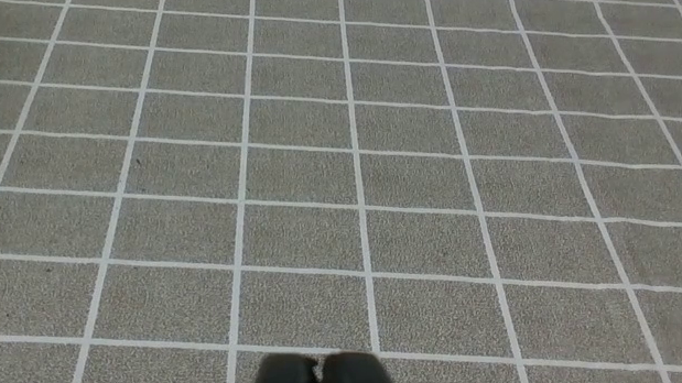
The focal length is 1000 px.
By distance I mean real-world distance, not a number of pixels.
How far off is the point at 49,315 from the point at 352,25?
0.782 ft

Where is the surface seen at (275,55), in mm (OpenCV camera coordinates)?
(-31, -65, 474)

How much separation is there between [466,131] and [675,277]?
105 millimetres

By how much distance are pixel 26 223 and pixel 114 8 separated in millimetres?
173

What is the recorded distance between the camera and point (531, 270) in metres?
0.369

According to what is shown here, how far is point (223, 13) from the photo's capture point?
0.503 meters

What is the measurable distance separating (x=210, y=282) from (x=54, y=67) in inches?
6.36

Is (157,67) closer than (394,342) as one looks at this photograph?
No

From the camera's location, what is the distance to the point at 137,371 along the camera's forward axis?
0.313m

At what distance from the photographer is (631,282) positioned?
0.373 metres

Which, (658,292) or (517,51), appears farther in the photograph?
(517,51)

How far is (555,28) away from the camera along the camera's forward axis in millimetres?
520

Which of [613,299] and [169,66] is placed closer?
[613,299]

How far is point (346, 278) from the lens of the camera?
1.154 feet

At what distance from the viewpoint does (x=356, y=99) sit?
1.467 ft

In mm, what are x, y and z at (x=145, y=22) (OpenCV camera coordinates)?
(-97, -84, 490)

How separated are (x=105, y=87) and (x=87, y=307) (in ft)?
0.457

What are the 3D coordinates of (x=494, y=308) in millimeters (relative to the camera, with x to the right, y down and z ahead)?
(53, 41, 351)

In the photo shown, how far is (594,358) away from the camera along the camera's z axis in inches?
13.33

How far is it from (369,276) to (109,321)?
0.301ft

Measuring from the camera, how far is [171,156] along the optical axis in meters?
0.403
